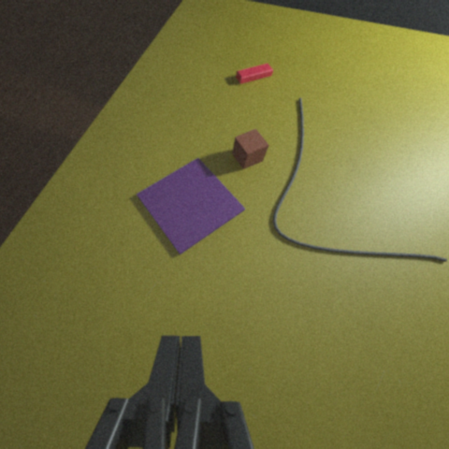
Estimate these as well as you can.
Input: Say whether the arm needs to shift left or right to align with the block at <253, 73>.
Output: For the block at <253, 73>, it's right.
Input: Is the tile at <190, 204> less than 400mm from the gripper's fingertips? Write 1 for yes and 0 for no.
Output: 1
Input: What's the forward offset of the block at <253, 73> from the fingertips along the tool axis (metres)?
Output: It's 0.36m.
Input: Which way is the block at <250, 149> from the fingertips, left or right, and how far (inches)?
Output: For the block at <250, 149>: 3in to the right.
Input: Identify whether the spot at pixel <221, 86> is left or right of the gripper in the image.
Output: That's right.
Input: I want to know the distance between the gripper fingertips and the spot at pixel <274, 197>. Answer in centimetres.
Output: Something like 23cm.
